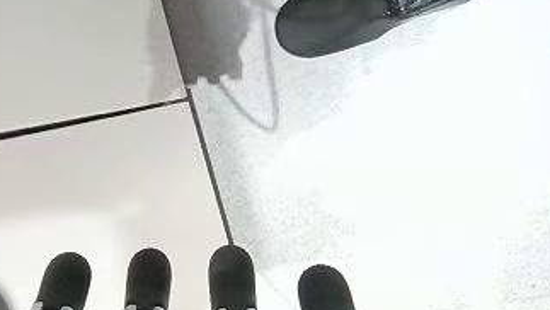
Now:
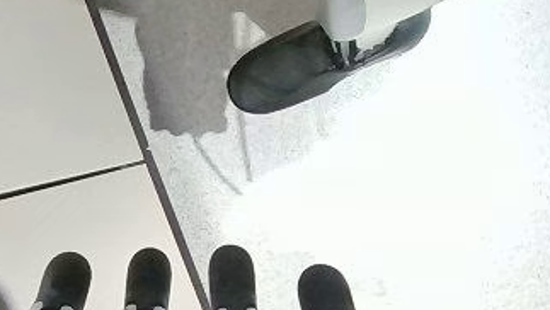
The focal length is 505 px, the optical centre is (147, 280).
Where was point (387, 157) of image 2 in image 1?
[429, 111]
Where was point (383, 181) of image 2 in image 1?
[422, 135]
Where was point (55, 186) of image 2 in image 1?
[104, 122]
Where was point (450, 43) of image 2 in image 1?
out of view
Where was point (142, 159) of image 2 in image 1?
[183, 97]
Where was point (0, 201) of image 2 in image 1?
[58, 136]
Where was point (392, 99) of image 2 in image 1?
[442, 51]
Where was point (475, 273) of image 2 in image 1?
[501, 234]
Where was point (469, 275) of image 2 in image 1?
[494, 235]
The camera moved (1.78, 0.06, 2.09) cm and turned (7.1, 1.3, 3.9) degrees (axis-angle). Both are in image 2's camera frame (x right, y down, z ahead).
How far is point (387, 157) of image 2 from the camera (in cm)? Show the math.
Same point in image 1: (429, 111)
Lens distortion: small
Without the rotation = (429, 111) rotated by (-7.1, -1.3, -3.9) degrees = (395, 162)
Parallax in x = 395 - 387 = 8 px, too small to triangulate
Depth ≈ 47.3 cm
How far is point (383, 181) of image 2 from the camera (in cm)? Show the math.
Same point in image 1: (422, 135)
Lens distortion: small
Without the rotation = (422, 135) rotated by (-7.1, -1.3, -3.9) degrees = (392, 185)
Parallax in x = 392 - 383 = 9 px, too small to triangulate
Depth ≈ 48.0 cm
